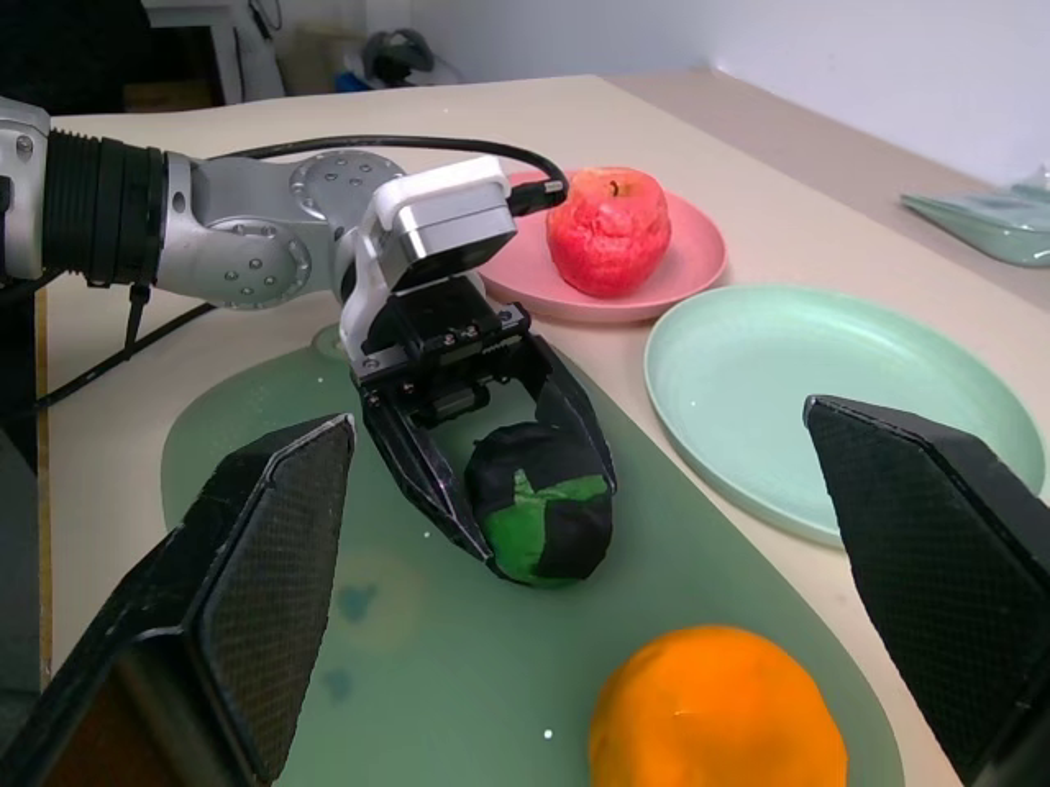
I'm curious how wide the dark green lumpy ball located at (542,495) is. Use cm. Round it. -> 5 centimeters
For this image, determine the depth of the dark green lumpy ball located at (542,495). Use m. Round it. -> 0.22 meters
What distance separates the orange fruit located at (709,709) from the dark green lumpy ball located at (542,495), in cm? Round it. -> 8 centimeters
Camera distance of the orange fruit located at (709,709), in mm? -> 171 millimeters
